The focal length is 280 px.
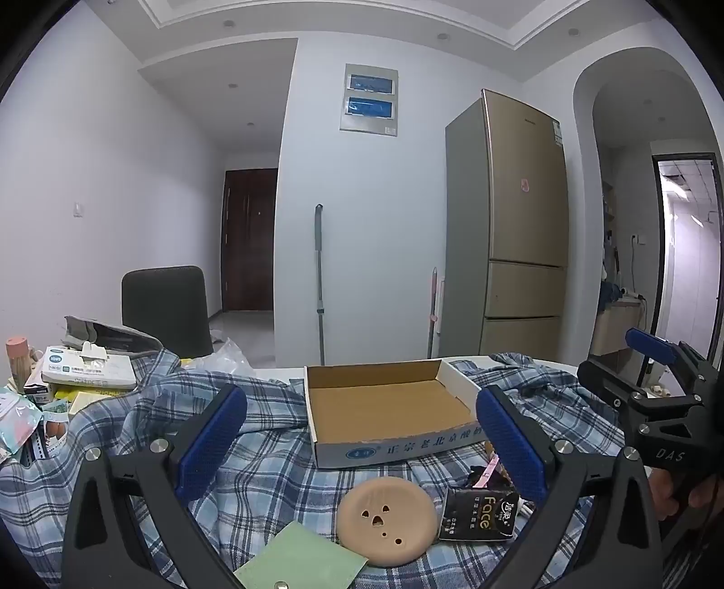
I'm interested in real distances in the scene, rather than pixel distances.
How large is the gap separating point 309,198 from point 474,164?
0.86 meters

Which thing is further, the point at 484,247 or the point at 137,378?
the point at 484,247

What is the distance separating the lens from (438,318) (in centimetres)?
160.3

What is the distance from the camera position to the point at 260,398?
1.133ft

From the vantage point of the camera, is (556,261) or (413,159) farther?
(413,159)

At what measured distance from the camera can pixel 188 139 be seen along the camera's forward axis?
7.027ft

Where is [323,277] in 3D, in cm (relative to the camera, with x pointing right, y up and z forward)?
(-20.4, 14.9, 146.1)

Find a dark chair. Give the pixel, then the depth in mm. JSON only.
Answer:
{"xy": [168, 308], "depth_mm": 839}

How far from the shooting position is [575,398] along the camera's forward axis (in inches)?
12.59

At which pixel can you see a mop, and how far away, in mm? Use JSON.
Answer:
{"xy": [319, 281], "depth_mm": 1443}

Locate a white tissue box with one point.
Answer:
(91, 367)

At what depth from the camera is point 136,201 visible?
152.1cm

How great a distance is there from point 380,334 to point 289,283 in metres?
0.57

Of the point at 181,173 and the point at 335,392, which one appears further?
the point at 181,173

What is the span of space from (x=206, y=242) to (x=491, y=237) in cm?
334.7

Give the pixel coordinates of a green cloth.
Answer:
(299, 562)

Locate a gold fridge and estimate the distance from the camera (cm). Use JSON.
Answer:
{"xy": [521, 227], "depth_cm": 104.7}

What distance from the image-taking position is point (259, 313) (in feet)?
12.97

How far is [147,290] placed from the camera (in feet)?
2.53

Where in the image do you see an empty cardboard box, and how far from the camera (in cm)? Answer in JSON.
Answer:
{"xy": [389, 408], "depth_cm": 38.7}

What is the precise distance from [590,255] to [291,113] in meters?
1.93

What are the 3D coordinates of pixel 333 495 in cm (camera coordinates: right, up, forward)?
(-2.8, -18.3, 22.3)

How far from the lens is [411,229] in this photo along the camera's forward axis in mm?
1485
